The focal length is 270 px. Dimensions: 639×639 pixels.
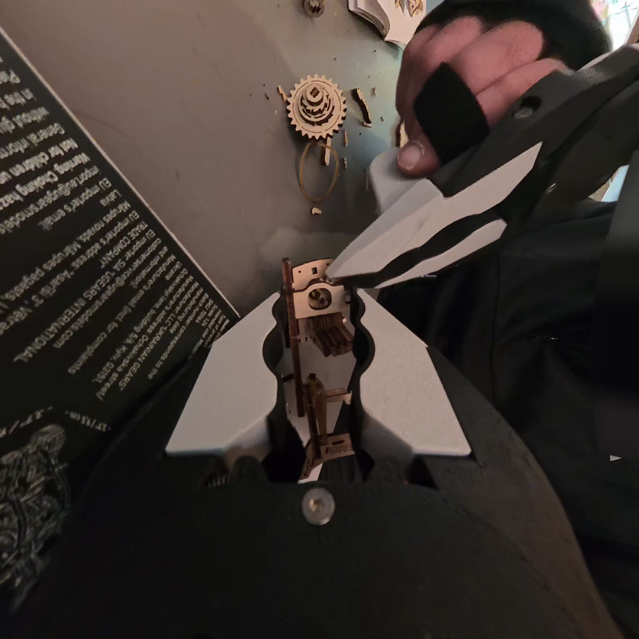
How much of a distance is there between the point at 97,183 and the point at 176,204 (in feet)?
0.151

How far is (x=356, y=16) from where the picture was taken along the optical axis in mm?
213

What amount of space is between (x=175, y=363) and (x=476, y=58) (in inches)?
7.01

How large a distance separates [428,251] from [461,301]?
0.211m

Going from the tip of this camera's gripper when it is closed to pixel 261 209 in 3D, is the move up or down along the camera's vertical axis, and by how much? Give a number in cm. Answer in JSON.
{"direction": "up", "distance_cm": 4.8}

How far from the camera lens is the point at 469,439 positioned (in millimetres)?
64

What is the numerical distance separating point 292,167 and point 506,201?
0.413 ft

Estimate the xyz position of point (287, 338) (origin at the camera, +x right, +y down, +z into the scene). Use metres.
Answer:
(-0.018, 0.011, 0.154)

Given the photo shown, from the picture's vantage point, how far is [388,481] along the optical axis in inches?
2.19

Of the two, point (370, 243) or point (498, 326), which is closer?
point (370, 243)

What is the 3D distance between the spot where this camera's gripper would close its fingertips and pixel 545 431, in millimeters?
274

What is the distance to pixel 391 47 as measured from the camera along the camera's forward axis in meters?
0.286

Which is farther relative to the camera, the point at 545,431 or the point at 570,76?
the point at 545,431

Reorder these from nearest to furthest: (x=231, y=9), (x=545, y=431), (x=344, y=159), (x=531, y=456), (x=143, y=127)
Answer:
(x=531, y=456)
(x=143, y=127)
(x=231, y=9)
(x=344, y=159)
(x=545, y=431)

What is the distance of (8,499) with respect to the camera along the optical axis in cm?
5.9

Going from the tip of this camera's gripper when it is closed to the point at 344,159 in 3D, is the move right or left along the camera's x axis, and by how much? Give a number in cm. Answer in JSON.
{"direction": "right", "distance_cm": 2.1}

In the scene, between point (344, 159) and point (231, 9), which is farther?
point (344, 159)

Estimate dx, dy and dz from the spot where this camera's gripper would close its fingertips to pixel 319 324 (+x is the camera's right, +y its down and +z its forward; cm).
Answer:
(0.0, 1.9, 0.2)

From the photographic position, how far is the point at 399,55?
308 mm

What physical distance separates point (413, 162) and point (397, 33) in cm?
25.6

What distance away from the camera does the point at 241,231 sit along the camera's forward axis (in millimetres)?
143

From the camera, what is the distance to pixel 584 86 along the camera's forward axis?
0.094m

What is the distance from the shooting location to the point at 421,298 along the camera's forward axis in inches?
14.80

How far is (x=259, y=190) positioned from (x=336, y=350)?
99 mm

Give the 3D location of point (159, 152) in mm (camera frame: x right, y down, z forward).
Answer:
(-61, -64, 102)

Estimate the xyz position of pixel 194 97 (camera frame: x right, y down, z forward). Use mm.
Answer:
(-52, -91, 110)

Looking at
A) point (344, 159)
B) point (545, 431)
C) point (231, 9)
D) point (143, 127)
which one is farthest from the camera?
point (545, 431)
